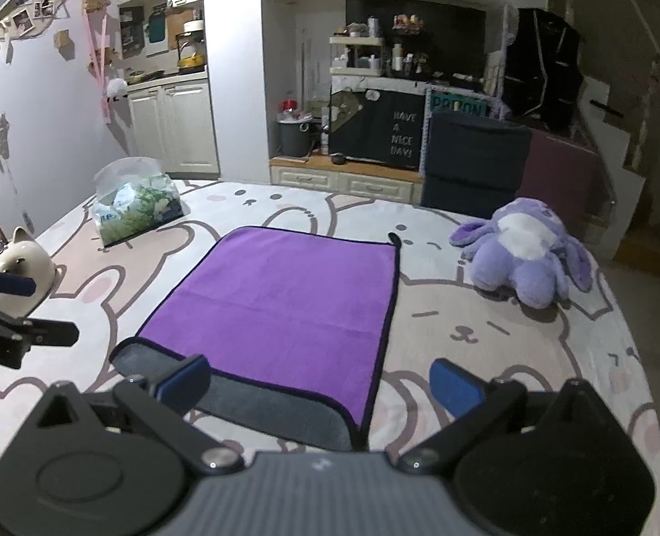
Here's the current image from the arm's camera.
1. the depth at point (301, 99)?
Estimated at 2.35 m.
2. Find the distance between point (320, 162) and the camera.
About 2.24 m from the camera.
3. Give the depth of point (356, 110) relative to the camera.
It's about 2.01 m away.
4. the depth at point (602, 213)?
It's about 1.73 m away.
5. How far is point (501, 143) from me, looking through this camera?
About 1.04 m from the camera.
6. Say the depth of point (199, 148).
About 2.41 m from the camera.
